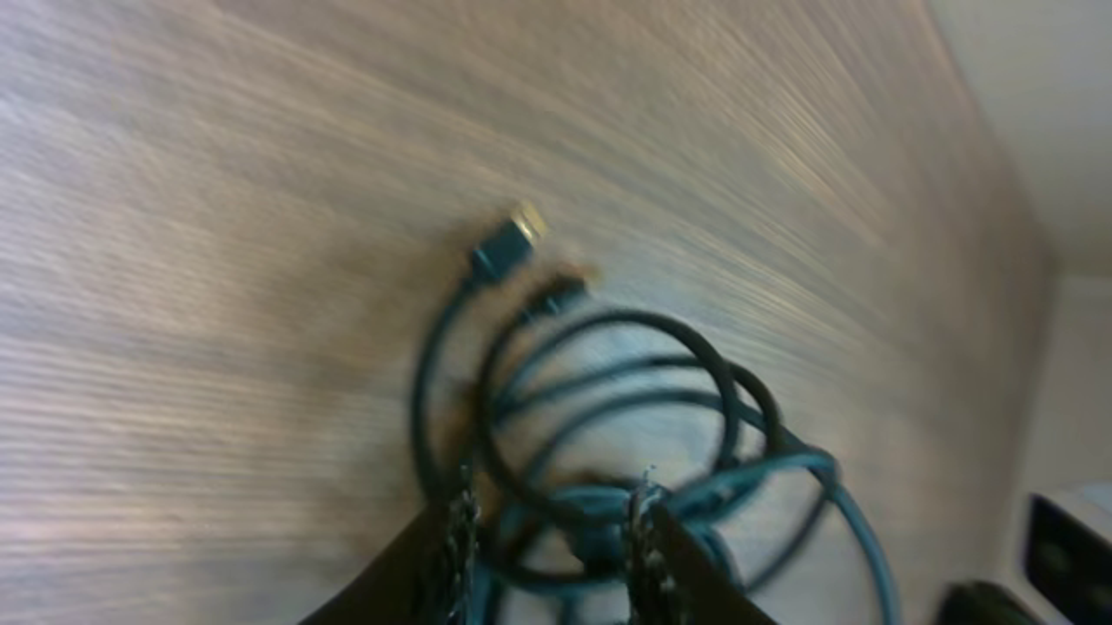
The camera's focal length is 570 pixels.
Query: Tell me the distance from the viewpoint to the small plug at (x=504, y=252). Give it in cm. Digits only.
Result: 19.3
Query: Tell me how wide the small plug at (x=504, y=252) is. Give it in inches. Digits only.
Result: 0.6
